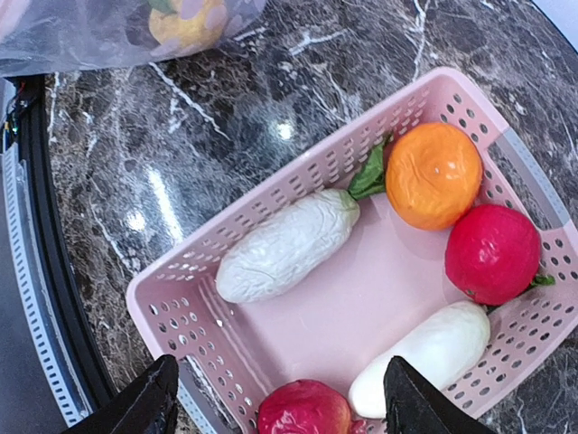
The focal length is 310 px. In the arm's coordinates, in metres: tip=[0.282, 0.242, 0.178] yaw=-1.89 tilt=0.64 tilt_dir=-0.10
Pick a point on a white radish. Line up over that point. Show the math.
White radish: pixel (448, 343)
Spot straight below the gripper: (313, 312)
Error right in the image: about 0.100 m
Error up in the image: about -0.022 m
Image right, in the arm's axes = (cos(yaw), sin(yaw)) = (cos(-1.89), sin(-1.89)) = (-0.314, -0.949)
Image up, in the arm's axes = (-sin(yaw), cos(yaw)) = (0.949, -0.314)
Move = error right * image right + error up * image up = 0.100 * (-0.314, -0.949) + (-0.022) * (0.949, -0.314) = (-0.052, -0.088) m
Goal = tip + move = (0.282, 0.242) + (-0.052, -0.088) = (0.230, 0.154) m
Distance to move = sqrt((-0.052)^2 + (-0.088)^2) = 0.102 m
Lined up before moving (within 0.02 m)? 0.102 >= 0.02, so no
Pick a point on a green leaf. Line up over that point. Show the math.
Green leaf: pixel (368, 183)
Spot straight below the gripper: (313, 312)
Error right in the image: about 0.045 m
Error up in the image: about 0.099 m
Image right, in the arm's axes = (cos(yaw), sin(yaw)) = (cos(-1.89), sin(-1.89)) = (-0.314, -0.949)
Image up, in the arm's axes = (-sin(yaw), cos(yaw)) = (0.949, -0.314)
Move = error right * image right + error up * image up = 0.045 * (-0.314, -0.949) + 0.099 * (0.949, -0.314) = (0.080, -0.074) m
Goal = tip + move = (0.282, 0.242) + (0.080, -0.074) = (0.362, 0.168) m
Distance to move = sqrt(0.080^2 + (-0.074)^2) = 0.109 m
Lined up before moving (within 0.02 m)? 0.109 >= 0.02, so no
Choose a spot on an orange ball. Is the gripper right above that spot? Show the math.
Orange ball: pixel (434, 167)
Spot straight below the gripper: (313, 312)
Error right in the image: about 0.093 m
Error up in the image: about 0.103 m
Image right, in the arm's axes = (cos(yaw), sin(yaw)) = (cos(-1.89), sin(-1.89)) = (-0.314, -0.949)
Image up, in the arm's axes = (-sin(yaw), cos(yaw)) = (0.949, -0.314)
Move = error right * image right + error up * image up = 0.093 * (-0.314, -0.949) + 0.103 * (0.949, -0.314) = (0.069, -0.121) m
Goal = tip + move = (0.282, 0.242) + (0.069, -0.121) = (0.351, 0.121) m
Distance to move = sqrt(0.069^2 + (-0.121)^2) = 0.139 m
Lined up (within 0.02 m)? 0.139 >= 0.02, so no
